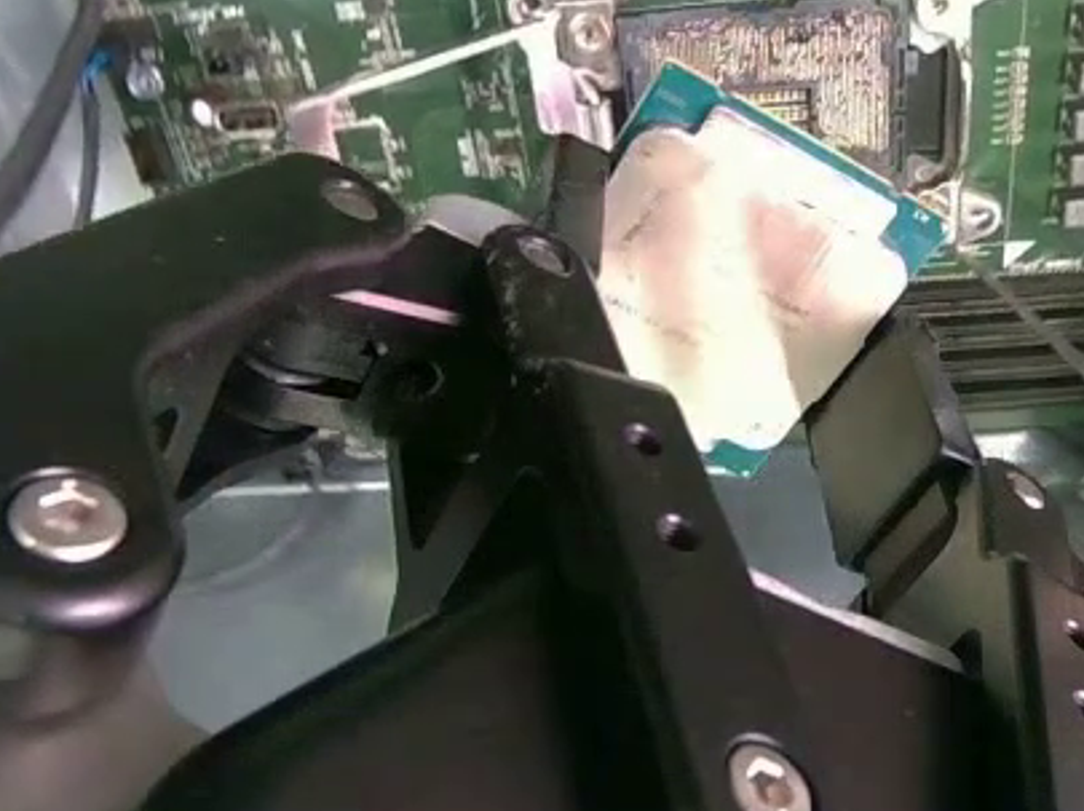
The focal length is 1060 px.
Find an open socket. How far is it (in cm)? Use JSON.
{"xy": [756, 57], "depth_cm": 22.1}
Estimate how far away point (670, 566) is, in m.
0.077
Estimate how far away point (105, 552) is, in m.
0.062
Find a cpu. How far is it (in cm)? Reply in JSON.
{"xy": [756, 268], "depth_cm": 14.7}
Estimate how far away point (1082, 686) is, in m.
0.090
